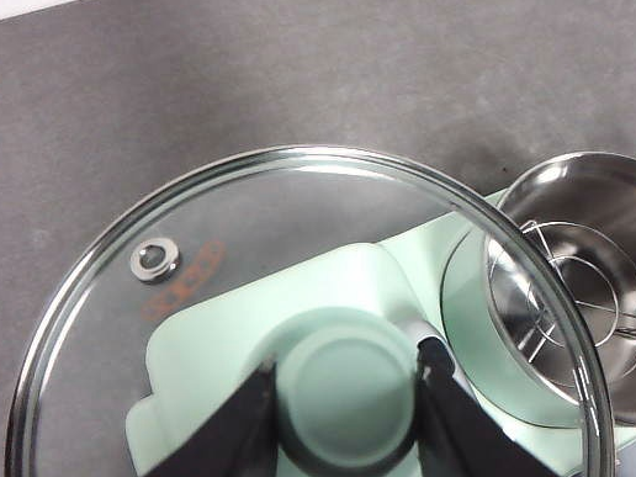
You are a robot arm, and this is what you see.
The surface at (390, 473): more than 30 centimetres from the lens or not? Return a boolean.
false

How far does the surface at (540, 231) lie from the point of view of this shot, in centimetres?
36.4 centimetres

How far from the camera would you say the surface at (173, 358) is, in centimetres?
32.2 centimetres

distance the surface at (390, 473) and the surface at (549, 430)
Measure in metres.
0.288 metres

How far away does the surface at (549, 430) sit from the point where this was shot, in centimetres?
35.5 centimetres

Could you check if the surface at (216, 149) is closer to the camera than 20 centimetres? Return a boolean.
false

